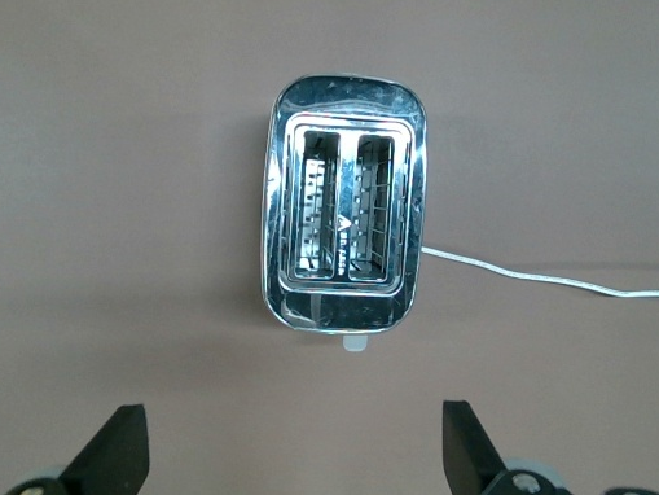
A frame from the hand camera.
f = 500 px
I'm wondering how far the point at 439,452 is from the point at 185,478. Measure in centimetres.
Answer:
35 cm
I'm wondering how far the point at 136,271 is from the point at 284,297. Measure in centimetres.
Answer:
26 cm
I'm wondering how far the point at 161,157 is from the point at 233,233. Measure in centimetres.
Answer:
13 cm
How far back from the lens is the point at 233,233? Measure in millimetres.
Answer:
651 mm
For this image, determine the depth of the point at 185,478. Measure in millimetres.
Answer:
677 mm
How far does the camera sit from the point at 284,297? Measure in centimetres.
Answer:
48 cm
